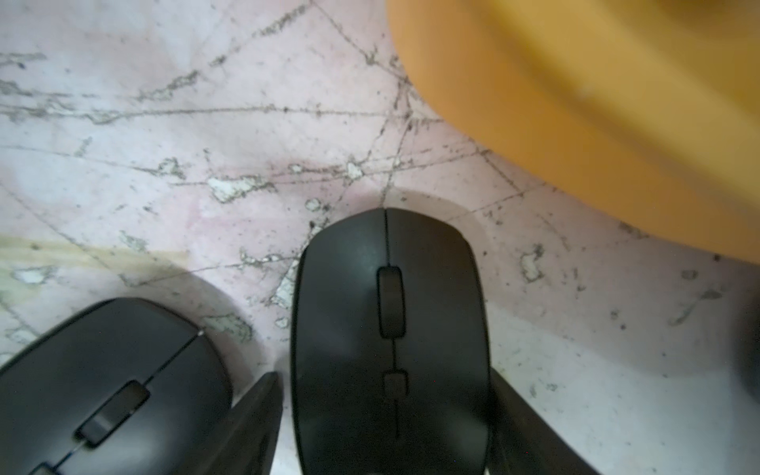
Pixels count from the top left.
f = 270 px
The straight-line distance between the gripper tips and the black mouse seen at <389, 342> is 30 millimeters.
